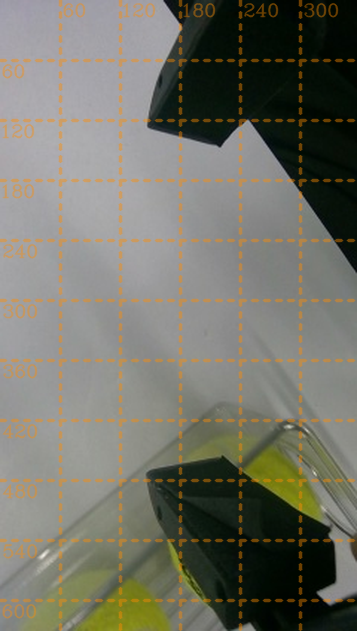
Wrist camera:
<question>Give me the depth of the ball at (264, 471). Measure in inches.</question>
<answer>Somewhere near 5.2 in.</answer>
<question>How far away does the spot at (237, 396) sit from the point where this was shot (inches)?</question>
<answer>About 7.5 in.</answer>
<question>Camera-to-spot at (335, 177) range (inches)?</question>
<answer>It's about 9.1 in away.</answer>
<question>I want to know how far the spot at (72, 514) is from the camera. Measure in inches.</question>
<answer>Somewhere near 6.4 in.</answer>
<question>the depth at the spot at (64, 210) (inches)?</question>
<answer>About 7.2 in.</answer>
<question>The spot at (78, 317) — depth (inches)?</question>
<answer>Roughly 7.0 in.</answer>
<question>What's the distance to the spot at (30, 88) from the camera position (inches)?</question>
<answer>About 7.4 in.</answer>
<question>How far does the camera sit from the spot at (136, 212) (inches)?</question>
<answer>The spot at (136, 212) sits about 7.6 in away.</answer>
